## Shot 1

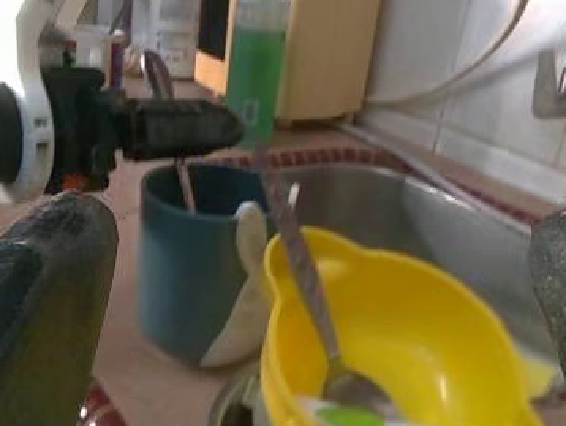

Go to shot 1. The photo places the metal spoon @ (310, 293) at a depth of 29 centimeters.
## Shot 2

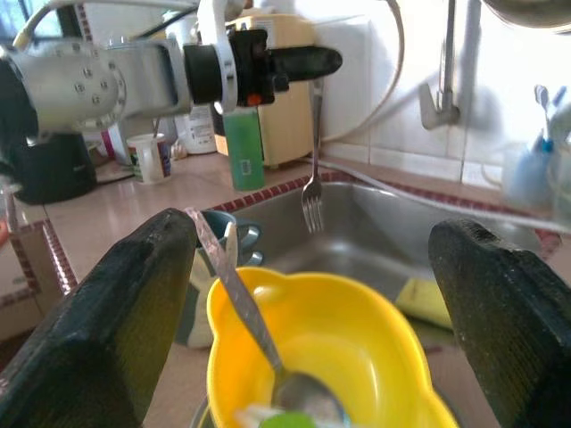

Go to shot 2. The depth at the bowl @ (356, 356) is 21 centimeters.
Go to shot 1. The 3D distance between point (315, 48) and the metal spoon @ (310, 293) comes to 56 centimeters.
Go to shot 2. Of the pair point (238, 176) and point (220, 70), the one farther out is point (238, 176).
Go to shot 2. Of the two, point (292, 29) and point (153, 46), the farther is point (292, 29).
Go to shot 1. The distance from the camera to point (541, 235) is 10 centimeters.
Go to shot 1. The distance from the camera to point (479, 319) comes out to 29 centimeters.
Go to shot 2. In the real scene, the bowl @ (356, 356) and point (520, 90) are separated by 47 centimeters, point to point.
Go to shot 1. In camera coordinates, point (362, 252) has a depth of 30 centimeters.
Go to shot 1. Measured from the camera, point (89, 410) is 31 centimeters away.
